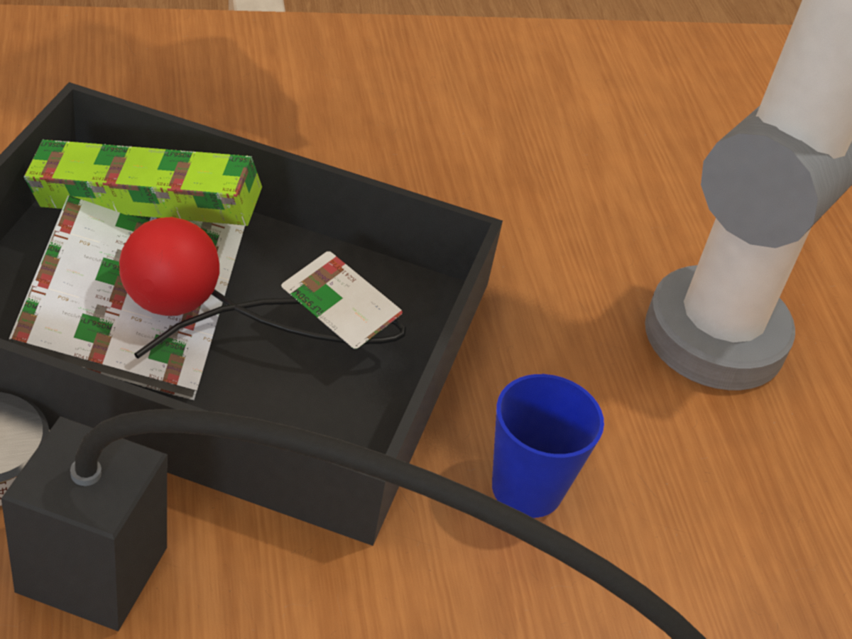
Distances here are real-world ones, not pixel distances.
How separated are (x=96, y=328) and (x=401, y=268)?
0.28 m

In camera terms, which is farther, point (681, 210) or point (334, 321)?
point (681, 210)

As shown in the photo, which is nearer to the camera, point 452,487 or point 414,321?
point 452,487

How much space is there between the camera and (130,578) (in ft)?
2.85

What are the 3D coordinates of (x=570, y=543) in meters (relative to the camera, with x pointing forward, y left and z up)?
(0.730, -0.079, -0.123)

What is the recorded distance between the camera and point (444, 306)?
1137mm

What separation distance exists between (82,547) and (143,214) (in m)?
0.34

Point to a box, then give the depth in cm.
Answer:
(146,181), 105.5 cm

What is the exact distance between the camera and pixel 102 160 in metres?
1.07

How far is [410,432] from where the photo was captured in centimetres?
95.3

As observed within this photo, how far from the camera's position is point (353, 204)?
1.15m

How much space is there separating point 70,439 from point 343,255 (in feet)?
1.22

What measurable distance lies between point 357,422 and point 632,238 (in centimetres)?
35.5

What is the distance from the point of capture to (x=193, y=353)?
1032 millimetres

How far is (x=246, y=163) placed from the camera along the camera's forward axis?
1.05m

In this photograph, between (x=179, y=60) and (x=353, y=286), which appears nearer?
(x=353, y=286)

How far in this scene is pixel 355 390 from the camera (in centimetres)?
105.6

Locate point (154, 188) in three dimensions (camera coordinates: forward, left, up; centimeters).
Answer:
(105.1, 21.4, 10.3)
